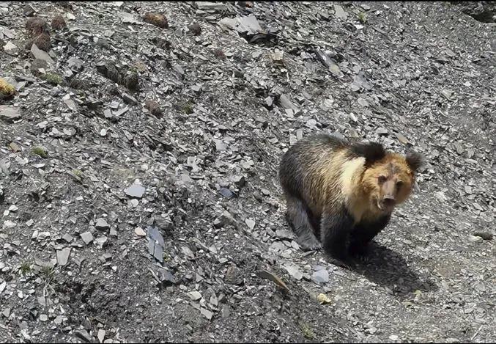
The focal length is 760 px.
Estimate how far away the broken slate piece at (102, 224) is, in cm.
985.9
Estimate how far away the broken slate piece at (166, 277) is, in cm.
945.3
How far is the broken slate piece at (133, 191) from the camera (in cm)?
1051.6
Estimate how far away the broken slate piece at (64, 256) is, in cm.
943.8
